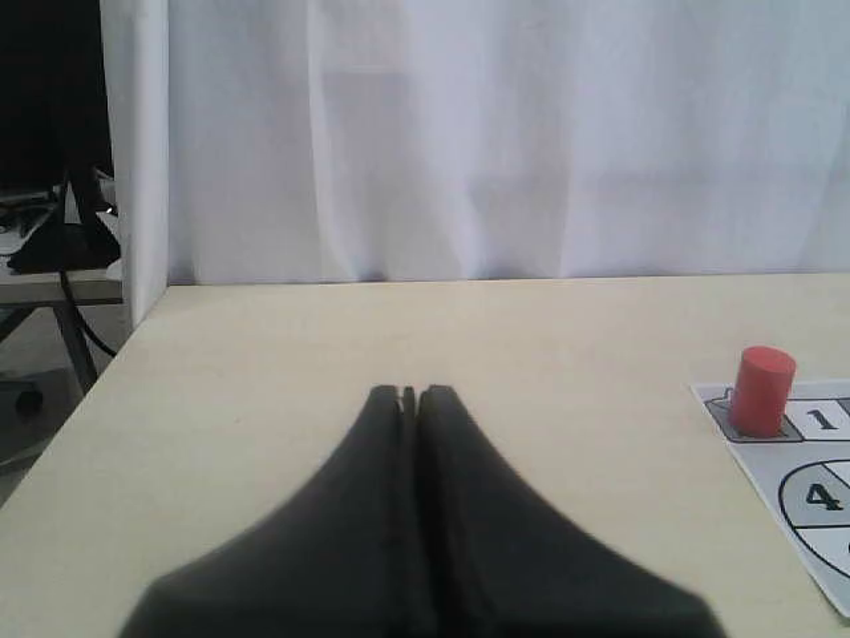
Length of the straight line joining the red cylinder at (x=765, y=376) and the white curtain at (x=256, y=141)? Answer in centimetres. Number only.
47.5
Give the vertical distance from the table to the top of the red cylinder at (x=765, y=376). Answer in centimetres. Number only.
5.5
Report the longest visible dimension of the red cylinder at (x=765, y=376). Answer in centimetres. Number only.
6.2
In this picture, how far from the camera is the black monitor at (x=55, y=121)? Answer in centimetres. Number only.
73.9
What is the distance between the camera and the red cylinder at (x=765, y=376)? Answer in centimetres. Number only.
44.1
